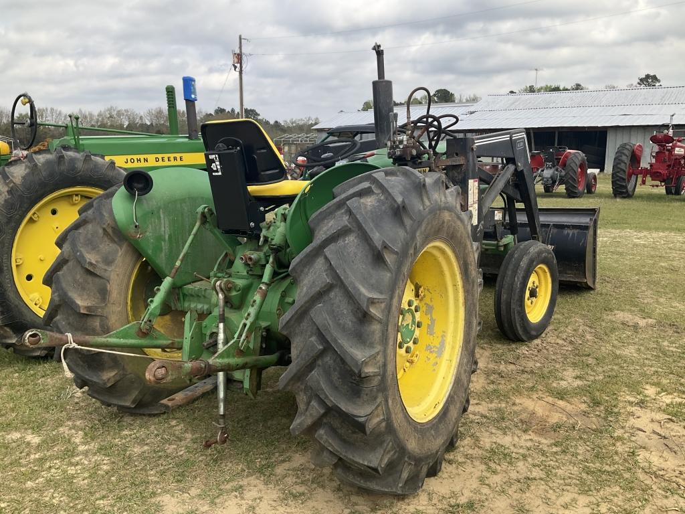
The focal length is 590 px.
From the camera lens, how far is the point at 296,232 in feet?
9.12

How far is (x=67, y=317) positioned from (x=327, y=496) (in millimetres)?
1583

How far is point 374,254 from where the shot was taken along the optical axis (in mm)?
2209

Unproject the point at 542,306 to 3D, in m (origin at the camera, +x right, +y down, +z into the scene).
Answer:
(1.68, 0.41, 4.90)

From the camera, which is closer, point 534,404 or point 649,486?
point 649,486

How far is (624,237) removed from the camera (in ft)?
29.2

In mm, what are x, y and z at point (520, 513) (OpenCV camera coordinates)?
(751, 1080, 2469)

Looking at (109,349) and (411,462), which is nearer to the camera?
(411,462)

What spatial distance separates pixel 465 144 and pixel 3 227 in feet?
11.4

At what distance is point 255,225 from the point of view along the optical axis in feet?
9.80

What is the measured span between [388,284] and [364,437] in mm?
585

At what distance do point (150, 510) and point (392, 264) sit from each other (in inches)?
58.5

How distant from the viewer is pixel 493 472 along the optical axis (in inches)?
109

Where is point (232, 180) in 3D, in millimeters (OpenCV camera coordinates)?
(-540, -376, 2877)

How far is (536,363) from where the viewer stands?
4172mm

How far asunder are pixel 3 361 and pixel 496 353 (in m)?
3.75

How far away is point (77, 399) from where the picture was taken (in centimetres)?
367

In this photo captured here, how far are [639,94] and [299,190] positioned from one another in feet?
103

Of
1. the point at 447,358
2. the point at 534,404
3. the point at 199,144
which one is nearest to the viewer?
the point at 447,358

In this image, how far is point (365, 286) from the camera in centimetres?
216

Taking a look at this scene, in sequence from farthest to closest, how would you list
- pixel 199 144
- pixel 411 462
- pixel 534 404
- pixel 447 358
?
pixel 199 144 > pixel 534 404 > pixel 447 358 > pixel 411 462

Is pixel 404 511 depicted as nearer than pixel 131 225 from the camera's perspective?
Yes

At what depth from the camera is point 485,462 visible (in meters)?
2.86
